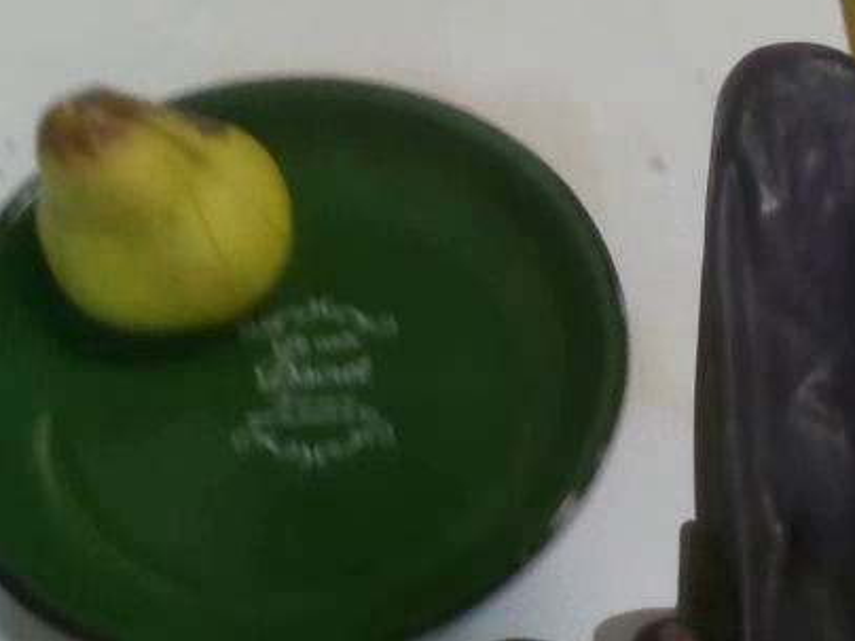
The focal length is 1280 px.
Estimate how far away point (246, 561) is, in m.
0.41
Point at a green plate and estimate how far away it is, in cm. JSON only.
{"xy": [284, 489], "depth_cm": 42.7}
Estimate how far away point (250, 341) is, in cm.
45.2
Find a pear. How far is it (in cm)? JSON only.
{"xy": [161, 214], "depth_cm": 39.9}
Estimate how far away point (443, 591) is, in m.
0.39
